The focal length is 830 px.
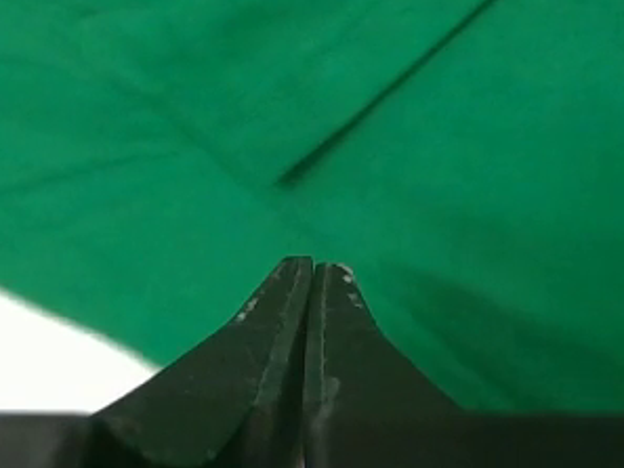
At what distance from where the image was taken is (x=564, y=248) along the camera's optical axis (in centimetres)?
17.2

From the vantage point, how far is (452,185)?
18.2 cm

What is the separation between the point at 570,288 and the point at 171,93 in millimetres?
107

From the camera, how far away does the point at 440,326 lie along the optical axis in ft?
0.625

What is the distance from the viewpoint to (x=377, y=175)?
192 millimetres

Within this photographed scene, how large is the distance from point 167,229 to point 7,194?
66 millimetres

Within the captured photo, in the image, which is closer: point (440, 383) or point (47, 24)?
point (440, 383)

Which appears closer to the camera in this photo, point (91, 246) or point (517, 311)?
point (517, 311)

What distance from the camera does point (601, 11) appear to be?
15.7 cm

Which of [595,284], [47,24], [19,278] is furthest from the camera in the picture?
[19,278]

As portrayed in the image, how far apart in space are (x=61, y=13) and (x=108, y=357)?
0.104 metres

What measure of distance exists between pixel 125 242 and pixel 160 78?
0.185ft

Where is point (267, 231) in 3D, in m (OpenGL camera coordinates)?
(-0.011, 0.001, -0.212)

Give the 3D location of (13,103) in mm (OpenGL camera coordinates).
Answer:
(-91, 40, -252)

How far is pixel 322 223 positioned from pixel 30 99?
105 mm

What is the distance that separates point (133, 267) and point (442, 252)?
99 millimetres

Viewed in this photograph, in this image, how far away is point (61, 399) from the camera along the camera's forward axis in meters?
0.275

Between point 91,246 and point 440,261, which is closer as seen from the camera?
point 440,261

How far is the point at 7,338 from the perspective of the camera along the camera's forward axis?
28.3cm

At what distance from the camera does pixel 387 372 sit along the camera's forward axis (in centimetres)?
9.5

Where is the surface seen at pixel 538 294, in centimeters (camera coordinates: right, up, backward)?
(4.9, -1.3, -17.7)

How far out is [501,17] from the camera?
0.168 m

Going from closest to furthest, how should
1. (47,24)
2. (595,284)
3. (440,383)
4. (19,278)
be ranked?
(595,284), (440,383), (47,24), (19,278)
